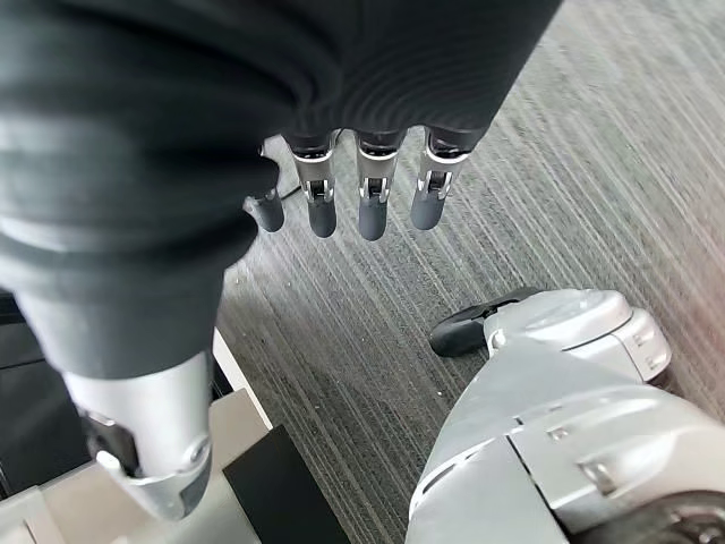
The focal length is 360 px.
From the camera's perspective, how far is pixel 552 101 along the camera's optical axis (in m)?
0.545

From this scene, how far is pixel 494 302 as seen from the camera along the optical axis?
57.0cm

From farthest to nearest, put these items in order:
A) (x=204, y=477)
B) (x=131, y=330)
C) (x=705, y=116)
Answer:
(x=705, y=116) → (x=204, y=477) → (x=131, y=330)

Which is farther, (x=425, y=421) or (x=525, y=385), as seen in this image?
(x=425, y=421)

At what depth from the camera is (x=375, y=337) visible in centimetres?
64.5

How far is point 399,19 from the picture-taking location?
0.057 metres

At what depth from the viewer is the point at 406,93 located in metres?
0.074

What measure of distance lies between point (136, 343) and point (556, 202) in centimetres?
62.4

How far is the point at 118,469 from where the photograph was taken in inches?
2.89

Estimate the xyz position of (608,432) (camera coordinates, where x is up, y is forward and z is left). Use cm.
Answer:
(-5.4, 13.8, -10.2)

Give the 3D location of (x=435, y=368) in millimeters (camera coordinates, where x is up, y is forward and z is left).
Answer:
(-135, 615, -157)

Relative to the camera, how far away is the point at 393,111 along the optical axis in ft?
0.263

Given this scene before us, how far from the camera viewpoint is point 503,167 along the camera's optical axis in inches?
22.32

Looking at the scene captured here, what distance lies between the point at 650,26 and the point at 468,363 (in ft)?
1.850

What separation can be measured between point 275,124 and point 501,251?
574mm

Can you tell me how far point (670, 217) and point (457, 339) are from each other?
1.136 feet

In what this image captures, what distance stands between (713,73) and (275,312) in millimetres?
774

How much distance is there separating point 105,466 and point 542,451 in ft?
0.497

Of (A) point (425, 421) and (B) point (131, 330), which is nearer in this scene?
(B) point (131, 330)

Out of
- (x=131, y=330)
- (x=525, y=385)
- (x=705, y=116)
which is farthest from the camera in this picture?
(x=705, y=116)

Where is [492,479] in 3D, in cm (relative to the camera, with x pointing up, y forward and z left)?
(-7.6, 14.5, -6.0)

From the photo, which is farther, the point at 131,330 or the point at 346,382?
the point at 346,382

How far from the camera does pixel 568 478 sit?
0.425 ft
